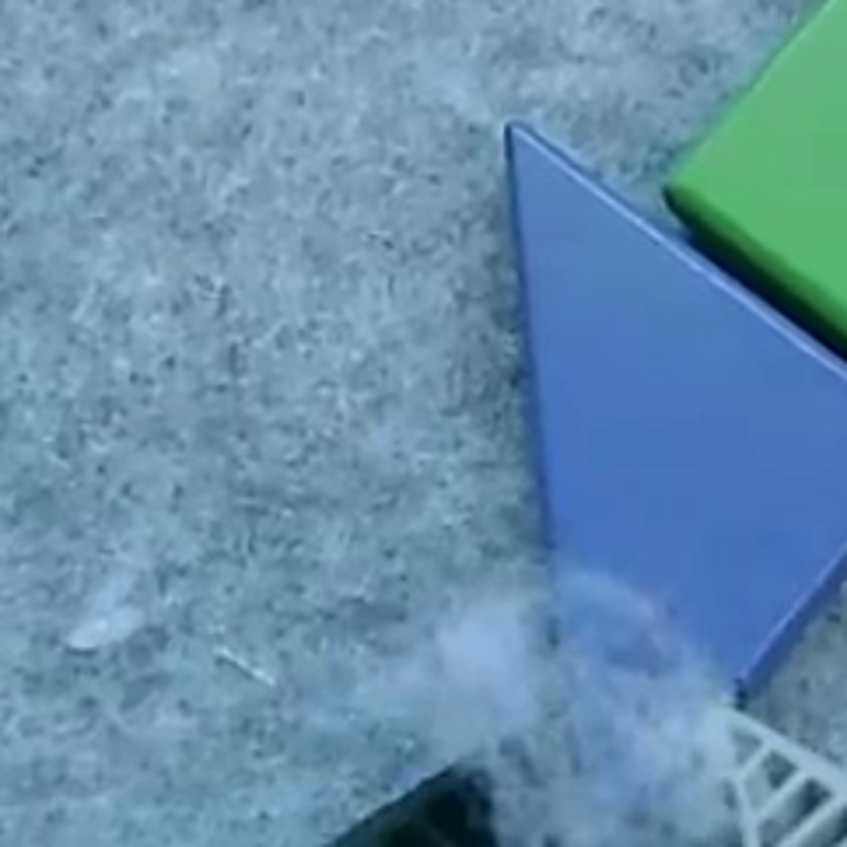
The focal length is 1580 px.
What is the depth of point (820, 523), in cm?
12.8
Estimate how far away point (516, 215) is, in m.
0.134
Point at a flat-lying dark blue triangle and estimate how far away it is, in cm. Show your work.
Pixel: (719, 463)
Edges: (547, 520), (731, 282)
Span in pixels = sqrt((731 - 547)^2 + (520 - 282)^2) = 301 px
Actual span: about 2.5 cm
Distance = focal length * actual span / span in pixels = 1580 * 2.5 / 301 = 13.1 cm
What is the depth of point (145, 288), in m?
0.145
